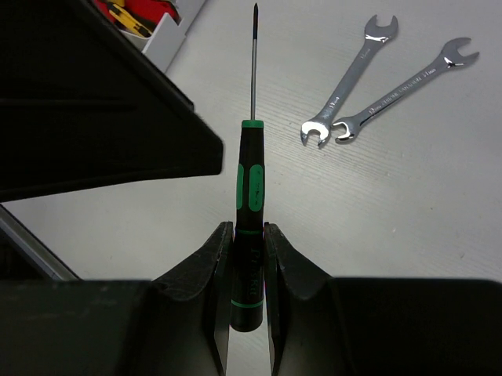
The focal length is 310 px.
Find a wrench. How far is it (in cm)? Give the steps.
Pixel: (377, 34)
Opposite edges: (315, 131), (383, 26)
Size in pixels = sqrt((383 - 315)^2 + (131 - 26)^2) = 125 px
True size ≈ 12.9 cm
Distance = focal length * true size / size in pixels = 310 * 12.9 / 125 = 32.0 cm
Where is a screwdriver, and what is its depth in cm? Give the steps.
Pixel: (246, 313)
Opposite edges: (238, 167), (263, 168)
Size in pixels = sqrt((263 - 238)^2 + (168 - 167)^2) = 25 px
True size ≈ 1.2 cm
Distance = focal length * true size / size in pixels = 310 * 1.2 / 25 = 14.9 cm
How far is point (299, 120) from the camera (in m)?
0.317
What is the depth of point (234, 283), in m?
0.138
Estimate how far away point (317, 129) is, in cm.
30.7
